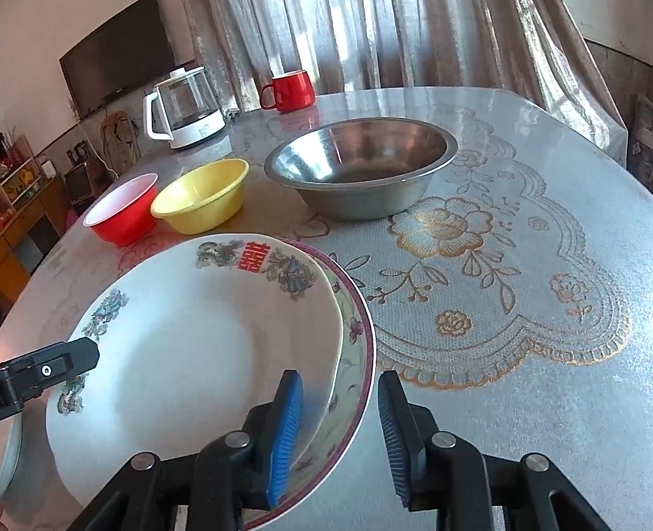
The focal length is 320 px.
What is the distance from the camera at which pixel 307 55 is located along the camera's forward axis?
145.0 cm

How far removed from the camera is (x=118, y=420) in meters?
0.138

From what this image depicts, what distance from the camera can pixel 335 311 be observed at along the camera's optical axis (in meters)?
0.145

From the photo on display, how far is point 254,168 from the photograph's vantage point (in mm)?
417

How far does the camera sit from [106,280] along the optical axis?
0.957 feet

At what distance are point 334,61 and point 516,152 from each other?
58.87 inches

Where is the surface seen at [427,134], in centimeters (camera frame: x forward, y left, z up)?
(27.8, -9.5, 12.8)

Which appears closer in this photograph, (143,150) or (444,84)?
(444,84)

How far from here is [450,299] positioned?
191mm

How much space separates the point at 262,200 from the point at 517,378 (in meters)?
0.291

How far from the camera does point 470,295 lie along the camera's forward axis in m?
0.190

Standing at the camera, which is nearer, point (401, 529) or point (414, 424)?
point (414, 424)

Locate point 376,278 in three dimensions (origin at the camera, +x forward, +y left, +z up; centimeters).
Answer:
(21.7, -3.4, -0.9)

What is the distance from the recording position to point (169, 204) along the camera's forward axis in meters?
0.323

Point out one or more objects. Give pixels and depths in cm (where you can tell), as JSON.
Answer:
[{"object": "red mug", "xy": [289, 89], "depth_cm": 60.2}, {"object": "red bowl", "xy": [122, 210], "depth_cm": 29.9}, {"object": "yellow bowl", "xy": [202, 194]}, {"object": "steel bowl", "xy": [362, 166], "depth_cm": 31.7}, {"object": "purple-rimmed plate", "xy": [354, 347], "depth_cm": 13.5}, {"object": "glass kettle", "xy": [184, 107]}]

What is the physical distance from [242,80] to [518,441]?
6.469 feet

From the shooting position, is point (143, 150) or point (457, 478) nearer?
point (457, 478)

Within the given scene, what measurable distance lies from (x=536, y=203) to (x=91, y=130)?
2700 millimetres
